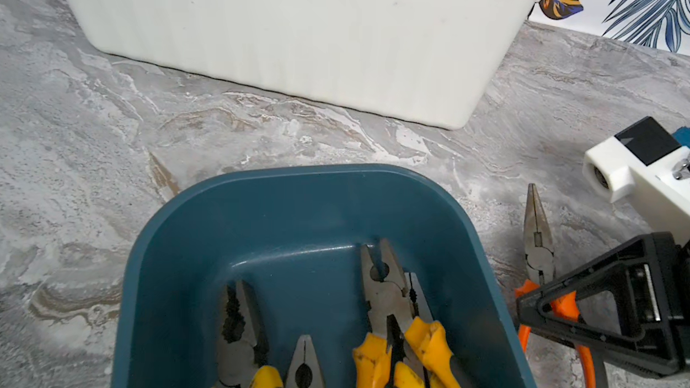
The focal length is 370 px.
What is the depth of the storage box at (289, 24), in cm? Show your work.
Physical span ≈ 30.9 cm
Endpoints: (80, 24), (521, 24)
Span in the image = 521 − 80 = 441 px
Depth = focal length × physical span ÷ span in the image = 370 × 30.9 ÷ 441 = 25.9 cm
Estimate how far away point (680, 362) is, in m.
0.182
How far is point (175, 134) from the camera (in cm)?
26.8
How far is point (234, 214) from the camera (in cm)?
21.0
